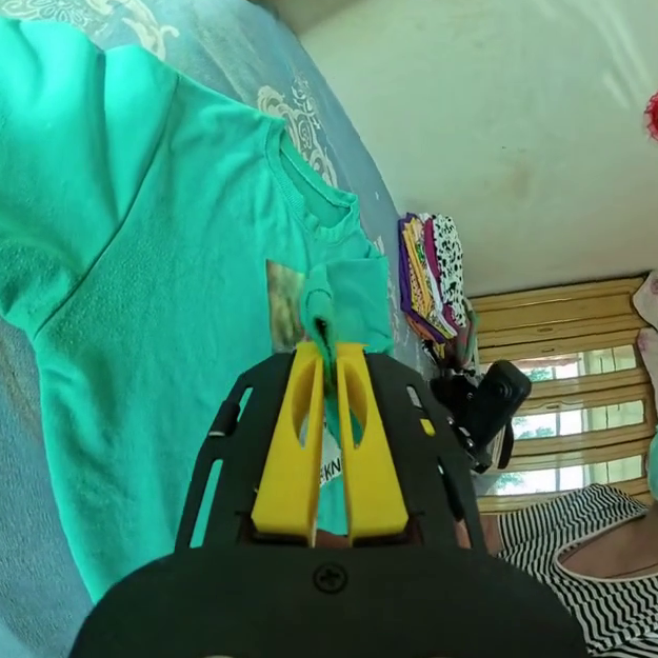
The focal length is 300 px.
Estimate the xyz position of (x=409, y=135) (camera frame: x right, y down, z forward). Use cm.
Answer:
(22.2, -55.1, 72.4)

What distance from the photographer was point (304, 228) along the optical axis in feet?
1.236

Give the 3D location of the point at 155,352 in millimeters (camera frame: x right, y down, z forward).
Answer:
(-110, 13, 168)

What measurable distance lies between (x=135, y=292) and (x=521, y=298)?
6.945 feet

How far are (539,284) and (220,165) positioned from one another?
2.072 meters

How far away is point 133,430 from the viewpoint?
0.465 feet

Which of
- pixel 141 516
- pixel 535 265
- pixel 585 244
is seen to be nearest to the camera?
pixel 141 516

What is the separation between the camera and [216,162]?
24.0cm

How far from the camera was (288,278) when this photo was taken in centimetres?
32.8

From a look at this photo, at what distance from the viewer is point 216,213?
0.239 m

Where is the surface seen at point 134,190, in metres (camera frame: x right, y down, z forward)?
(-0.125, -0.092, 0.156)

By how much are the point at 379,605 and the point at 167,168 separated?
0.259 meters

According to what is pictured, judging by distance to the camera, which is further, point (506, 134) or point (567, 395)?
point (567, 395)

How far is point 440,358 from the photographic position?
1360 mm

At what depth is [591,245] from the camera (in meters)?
1.156

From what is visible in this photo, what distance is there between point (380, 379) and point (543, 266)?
186.5 cm

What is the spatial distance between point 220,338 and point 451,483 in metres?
0.198

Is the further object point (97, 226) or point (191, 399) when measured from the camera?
point (191, 399)

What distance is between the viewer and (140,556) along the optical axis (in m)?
0.118

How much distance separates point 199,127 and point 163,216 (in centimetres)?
10.8

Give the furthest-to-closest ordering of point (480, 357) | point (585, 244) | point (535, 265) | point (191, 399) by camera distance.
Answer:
point (480, 357) → point (535, 265) → point (585, 244) → point (191, 399)

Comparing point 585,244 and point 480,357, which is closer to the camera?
point 585,244

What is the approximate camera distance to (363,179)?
27.06 inches
